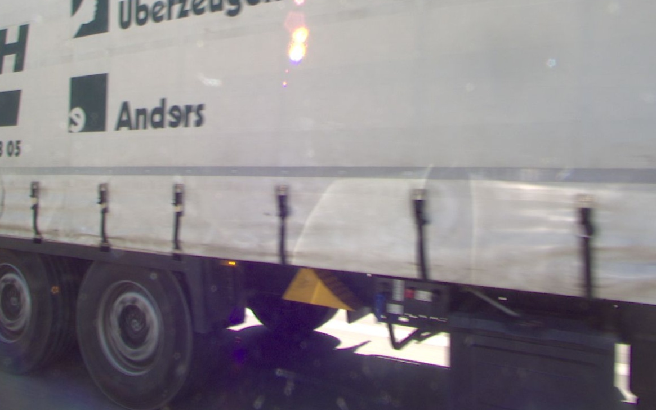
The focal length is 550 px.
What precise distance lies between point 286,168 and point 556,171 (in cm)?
119

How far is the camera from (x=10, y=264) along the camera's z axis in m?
4.31

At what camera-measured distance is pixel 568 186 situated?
236 cm

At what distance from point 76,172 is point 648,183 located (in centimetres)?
313

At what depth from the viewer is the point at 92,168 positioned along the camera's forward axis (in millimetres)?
3453

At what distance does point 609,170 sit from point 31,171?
3532 mm

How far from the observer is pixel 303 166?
8.86ft

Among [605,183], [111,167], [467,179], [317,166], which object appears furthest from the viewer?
[111,167]

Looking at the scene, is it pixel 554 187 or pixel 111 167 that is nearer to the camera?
pixel 554 187

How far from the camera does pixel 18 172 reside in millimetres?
3807

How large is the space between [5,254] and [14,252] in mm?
84

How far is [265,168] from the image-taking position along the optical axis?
2.81 m

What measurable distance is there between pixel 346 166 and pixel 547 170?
83cm

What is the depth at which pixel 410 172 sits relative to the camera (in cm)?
248

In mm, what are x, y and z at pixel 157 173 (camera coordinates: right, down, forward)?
(-1018, -180, 3189)

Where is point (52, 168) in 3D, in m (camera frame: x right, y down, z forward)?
(-1.91, -0.25, 3.63)

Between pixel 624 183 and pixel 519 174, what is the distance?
1.15 feet

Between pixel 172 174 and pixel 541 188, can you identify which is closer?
pixel 541 188

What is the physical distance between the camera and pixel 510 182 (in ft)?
7.77

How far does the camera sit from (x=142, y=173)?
3254 mm

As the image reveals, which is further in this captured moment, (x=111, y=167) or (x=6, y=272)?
(x=6, y=272)

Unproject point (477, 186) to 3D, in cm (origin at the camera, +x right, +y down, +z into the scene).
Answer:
(67, -9, 261)

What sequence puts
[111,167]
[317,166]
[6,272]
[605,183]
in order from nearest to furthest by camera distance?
1. [605,183]
2. [317,166]
3. [111,167]
4. [6,272]
